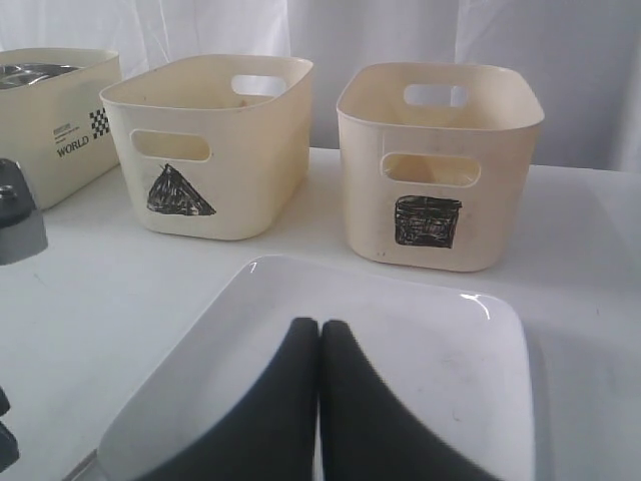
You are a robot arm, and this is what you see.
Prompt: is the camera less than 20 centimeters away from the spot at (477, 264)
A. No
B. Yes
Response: A

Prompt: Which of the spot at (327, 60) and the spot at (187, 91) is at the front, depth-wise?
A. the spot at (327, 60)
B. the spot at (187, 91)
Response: B

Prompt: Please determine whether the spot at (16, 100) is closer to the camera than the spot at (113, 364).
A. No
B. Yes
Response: A

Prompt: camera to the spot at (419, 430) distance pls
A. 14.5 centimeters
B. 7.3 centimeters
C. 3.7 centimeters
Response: B

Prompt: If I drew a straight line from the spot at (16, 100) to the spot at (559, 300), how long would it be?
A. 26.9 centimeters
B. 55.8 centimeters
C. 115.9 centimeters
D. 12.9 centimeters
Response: B

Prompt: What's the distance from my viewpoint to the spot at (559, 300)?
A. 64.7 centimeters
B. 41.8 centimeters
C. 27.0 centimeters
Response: B

